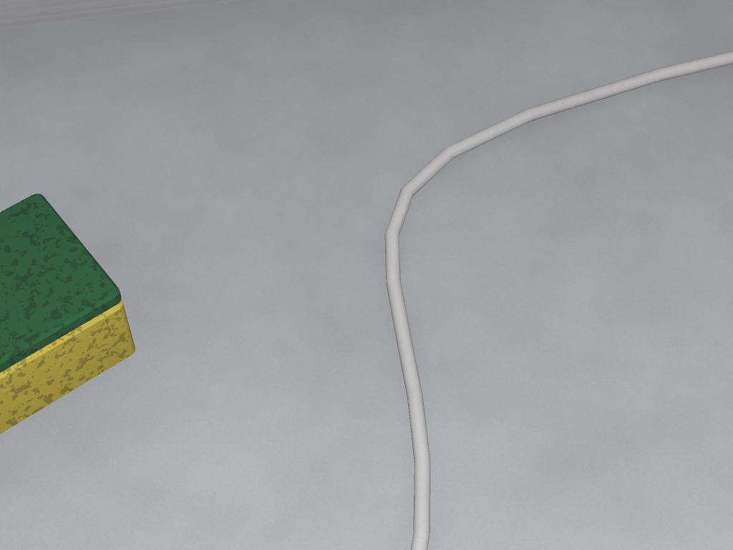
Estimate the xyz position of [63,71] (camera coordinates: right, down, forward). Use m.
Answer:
(-0.124, -0.084, 0.555)

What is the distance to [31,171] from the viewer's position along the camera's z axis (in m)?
0.522

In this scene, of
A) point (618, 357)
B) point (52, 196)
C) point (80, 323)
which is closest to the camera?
point (80, 323)

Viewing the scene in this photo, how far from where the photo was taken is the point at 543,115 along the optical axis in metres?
0.532

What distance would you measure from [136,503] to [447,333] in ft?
0.400

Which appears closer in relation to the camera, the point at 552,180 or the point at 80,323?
the point at 80,323

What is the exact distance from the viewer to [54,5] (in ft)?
1.851

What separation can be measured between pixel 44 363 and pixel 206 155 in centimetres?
12.2

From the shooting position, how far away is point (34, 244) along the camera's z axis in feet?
1.486

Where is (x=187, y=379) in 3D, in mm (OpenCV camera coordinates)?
(-62, 36, 464)

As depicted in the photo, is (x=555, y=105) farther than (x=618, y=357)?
Yes

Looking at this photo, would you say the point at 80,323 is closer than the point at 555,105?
Yes

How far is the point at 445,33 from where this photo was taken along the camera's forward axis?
56.4 centimetres

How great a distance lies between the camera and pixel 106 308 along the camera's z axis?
1.448ft

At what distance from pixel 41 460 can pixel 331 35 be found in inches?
8.69

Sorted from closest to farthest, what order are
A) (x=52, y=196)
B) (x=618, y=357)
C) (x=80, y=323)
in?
(x=80, y=323)
(x=618, y=357)
(x=52, y=196)

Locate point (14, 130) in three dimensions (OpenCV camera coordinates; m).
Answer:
(-0.139, -0.057, 0.535)

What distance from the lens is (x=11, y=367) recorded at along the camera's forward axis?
1.417ft

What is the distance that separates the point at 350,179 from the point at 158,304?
0.294ft

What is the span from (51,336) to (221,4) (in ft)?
0.661

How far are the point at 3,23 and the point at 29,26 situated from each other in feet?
0.035

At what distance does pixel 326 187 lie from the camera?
20.27 inches

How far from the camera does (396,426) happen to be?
452 mm
